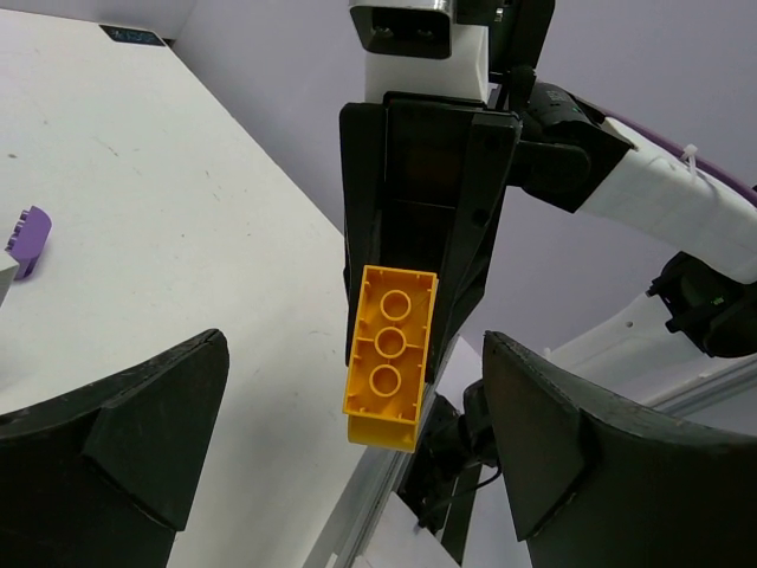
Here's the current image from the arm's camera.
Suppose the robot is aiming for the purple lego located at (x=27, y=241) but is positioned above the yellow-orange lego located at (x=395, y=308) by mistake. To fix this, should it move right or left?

left

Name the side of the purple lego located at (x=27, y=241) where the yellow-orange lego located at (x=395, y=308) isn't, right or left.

left

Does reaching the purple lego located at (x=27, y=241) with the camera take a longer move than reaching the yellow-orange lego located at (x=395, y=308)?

yes

